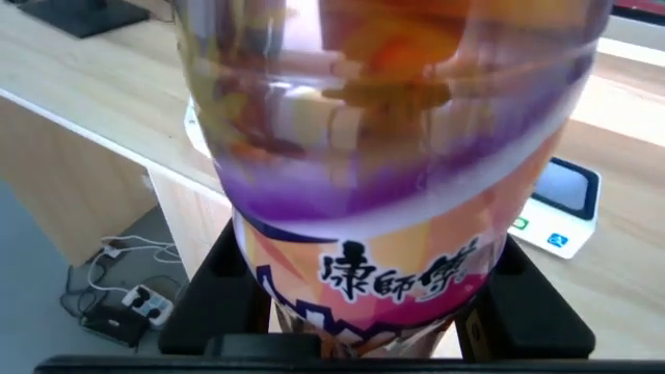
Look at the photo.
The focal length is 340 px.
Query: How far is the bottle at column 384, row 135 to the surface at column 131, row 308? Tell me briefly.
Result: roughly 146.1 cm
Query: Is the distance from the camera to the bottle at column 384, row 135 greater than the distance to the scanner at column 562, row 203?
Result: no
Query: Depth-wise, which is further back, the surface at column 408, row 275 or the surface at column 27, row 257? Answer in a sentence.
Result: I'd go with the surface at column 27, row 257.
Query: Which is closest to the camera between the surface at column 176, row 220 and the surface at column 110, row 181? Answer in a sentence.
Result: The surface at column 176, row 220 is closer to the camera.
